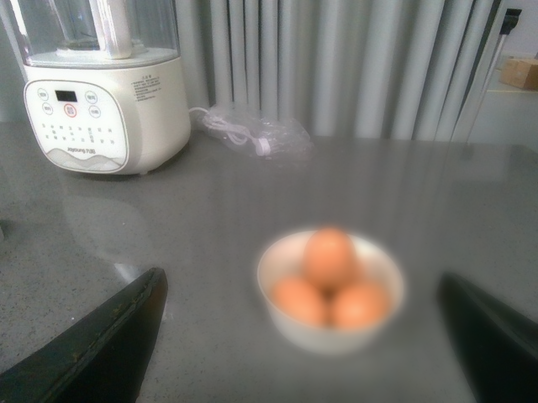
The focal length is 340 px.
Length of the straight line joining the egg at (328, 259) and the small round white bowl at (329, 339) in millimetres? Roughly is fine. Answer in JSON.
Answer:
{"estimate_mm": 57}
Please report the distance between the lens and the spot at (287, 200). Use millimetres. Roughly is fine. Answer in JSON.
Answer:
{"estimate_mm": 467}
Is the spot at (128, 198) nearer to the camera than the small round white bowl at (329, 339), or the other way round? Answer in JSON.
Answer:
{"estimate": "small round white bowl at (329, 339)"}
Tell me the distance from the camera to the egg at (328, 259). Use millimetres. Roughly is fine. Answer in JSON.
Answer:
{"estimate_mm": 251}
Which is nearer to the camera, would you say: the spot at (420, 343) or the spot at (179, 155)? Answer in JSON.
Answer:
{"estimate": "spot at (420, 343)"}
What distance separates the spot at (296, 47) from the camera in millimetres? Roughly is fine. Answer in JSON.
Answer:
{"estimate_mm": 628}
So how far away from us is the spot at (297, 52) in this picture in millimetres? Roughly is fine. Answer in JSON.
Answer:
{"estimate_mm": 634}
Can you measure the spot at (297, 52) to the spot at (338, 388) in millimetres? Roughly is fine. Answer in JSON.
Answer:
{"estimate_mm": 581}
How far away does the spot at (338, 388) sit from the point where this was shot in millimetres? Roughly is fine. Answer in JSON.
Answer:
{"estimate_mm": 239}
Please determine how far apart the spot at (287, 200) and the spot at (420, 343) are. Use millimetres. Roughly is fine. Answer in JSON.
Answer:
{"estimate_mm": 250}
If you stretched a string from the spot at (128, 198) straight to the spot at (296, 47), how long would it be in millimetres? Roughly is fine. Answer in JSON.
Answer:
{"estimate_mm": 413}
